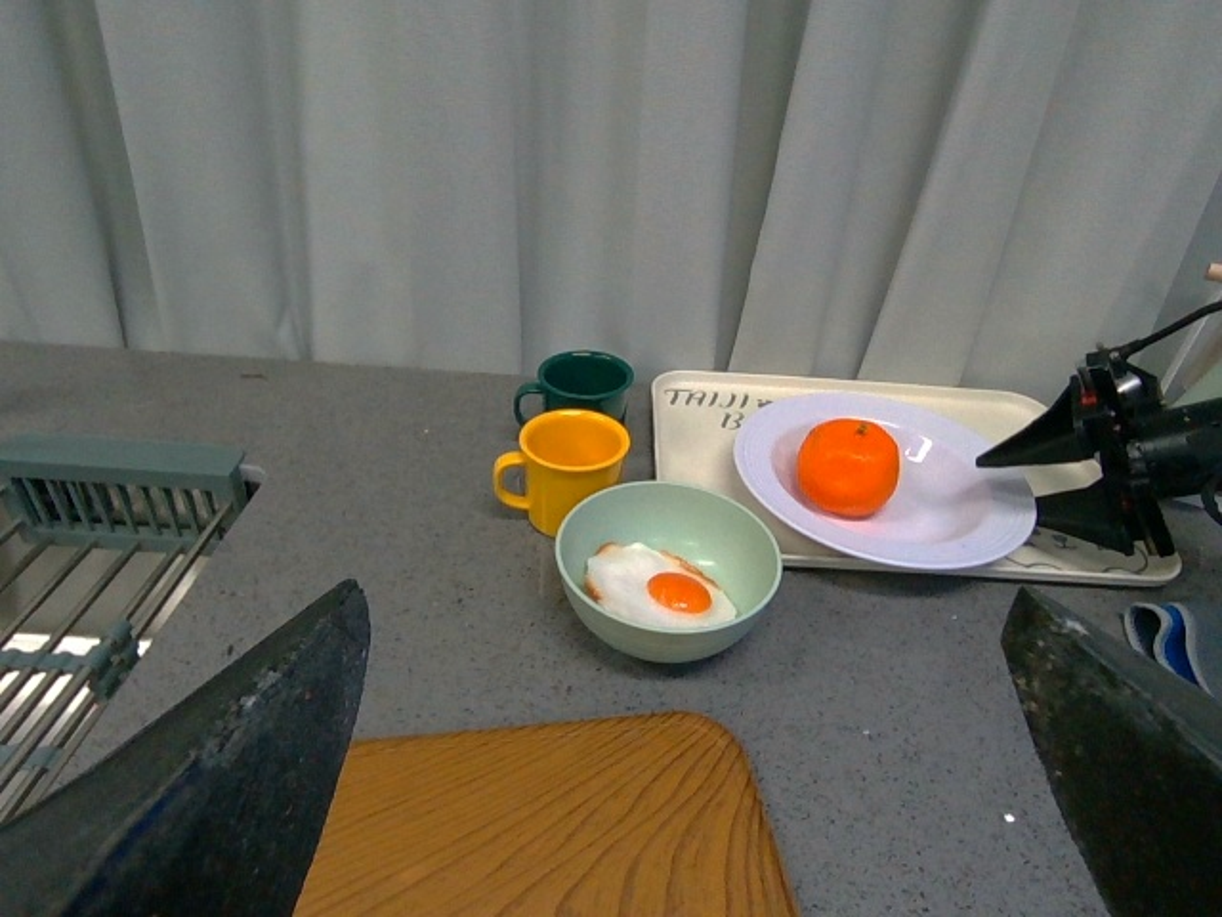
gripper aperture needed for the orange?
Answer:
0.071 m.
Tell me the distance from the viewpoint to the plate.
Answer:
0.581 m.
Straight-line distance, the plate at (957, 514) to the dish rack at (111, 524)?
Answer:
0.675 m.
